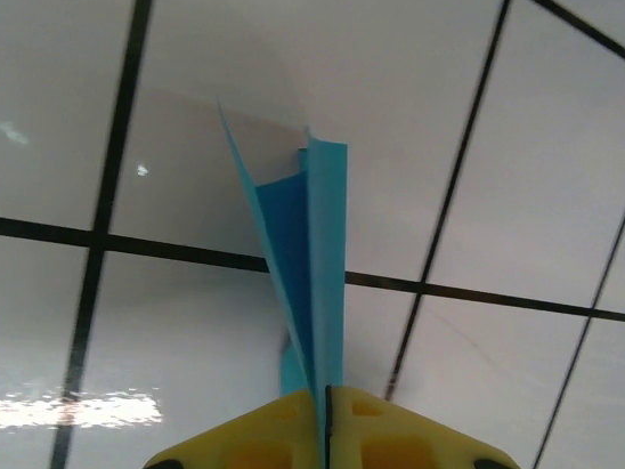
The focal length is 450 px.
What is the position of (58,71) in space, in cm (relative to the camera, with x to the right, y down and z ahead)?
(-5.4, -3.5, 9.6)

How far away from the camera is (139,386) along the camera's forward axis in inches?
4.67

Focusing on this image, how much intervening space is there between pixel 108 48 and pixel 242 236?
0.175ft

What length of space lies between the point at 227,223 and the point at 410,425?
0.228ft

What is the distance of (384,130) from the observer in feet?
0.434

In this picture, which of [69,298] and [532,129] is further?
[532,129]

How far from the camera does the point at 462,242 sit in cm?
15.5

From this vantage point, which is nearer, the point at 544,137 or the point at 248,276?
the point at 248,276

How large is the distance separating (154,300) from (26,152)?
44 millimetres

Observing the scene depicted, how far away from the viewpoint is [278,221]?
0.369 ft

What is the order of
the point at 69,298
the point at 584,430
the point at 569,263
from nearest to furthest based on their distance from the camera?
the point at 69,298
the point at 569,263
the point at 584,430

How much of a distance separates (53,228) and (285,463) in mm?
74

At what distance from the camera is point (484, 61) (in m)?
0.141

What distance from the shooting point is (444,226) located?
150 mm

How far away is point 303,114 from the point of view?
121mm

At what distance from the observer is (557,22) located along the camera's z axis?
0.151 metres

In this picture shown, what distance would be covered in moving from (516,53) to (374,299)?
9.2 centimetres

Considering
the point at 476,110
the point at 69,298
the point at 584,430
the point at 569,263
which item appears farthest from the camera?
the point at 584,430

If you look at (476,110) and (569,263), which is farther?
(569,263)

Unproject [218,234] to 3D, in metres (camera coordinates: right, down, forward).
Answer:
(-0.025, 0.000, 0.118)

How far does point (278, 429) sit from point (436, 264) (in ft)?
0.315

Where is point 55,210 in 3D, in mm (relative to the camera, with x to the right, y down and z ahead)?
(-58, -5, 101)

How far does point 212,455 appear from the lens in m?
0.065
